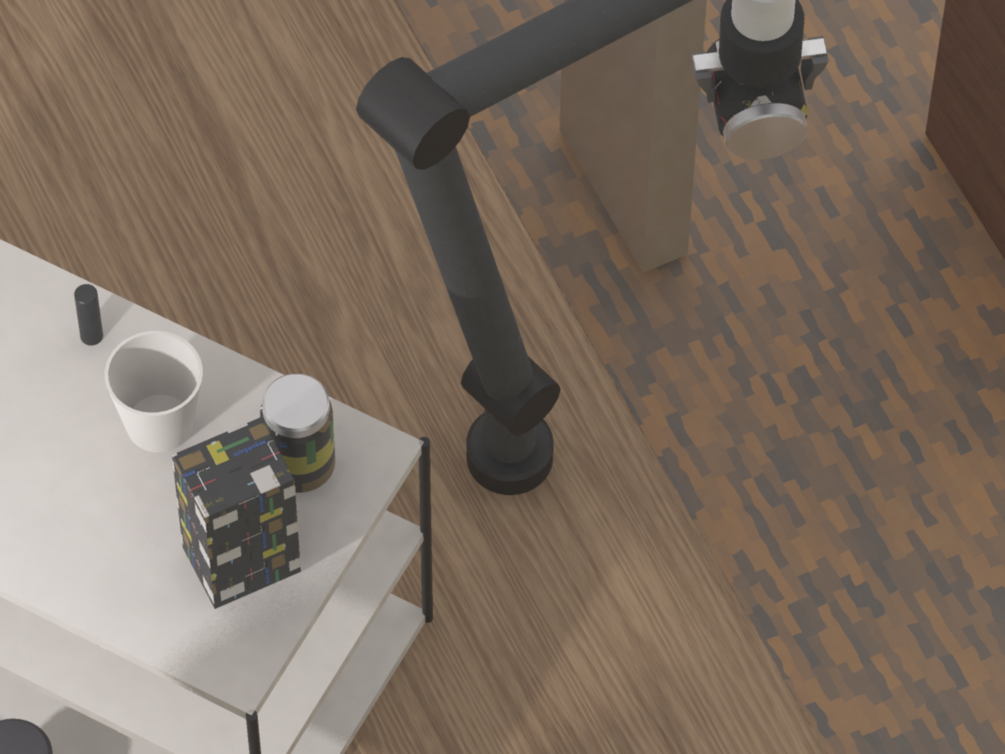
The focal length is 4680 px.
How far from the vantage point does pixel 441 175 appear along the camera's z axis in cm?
384.8

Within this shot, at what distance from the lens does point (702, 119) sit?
18.606 feet

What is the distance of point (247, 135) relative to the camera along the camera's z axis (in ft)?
15.18

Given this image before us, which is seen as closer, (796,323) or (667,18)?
(667,18)

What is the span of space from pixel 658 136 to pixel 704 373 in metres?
0.33

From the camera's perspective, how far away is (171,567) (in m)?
4.01

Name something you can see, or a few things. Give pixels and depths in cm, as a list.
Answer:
- cup [155, 388]: 407.9 cm
- jar [301, 428]: 394.8 cm

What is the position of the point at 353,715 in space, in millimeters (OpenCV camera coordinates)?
(-136, 310, 4295)

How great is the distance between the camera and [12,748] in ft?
13.68

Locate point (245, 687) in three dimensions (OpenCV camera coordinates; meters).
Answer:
(-0.217, 0.262, 3.950)

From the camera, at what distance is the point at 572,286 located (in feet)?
18.21

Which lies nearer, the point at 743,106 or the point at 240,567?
the point at 240,567

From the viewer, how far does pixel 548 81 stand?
569.7 centimetres

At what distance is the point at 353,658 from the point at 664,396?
1.22m

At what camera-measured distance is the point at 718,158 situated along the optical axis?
5643 millimetres

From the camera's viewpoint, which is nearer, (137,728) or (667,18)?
(137,728)

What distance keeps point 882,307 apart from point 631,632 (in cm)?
127.2

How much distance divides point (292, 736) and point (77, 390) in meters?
0.36
